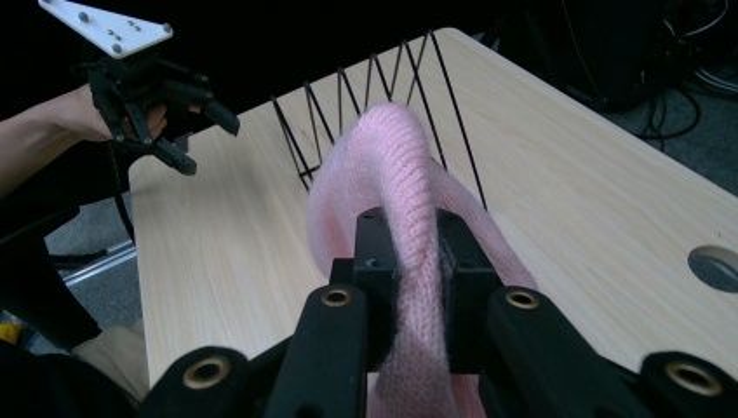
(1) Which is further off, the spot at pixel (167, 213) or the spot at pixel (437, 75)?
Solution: the spot at pixel (437, 75)
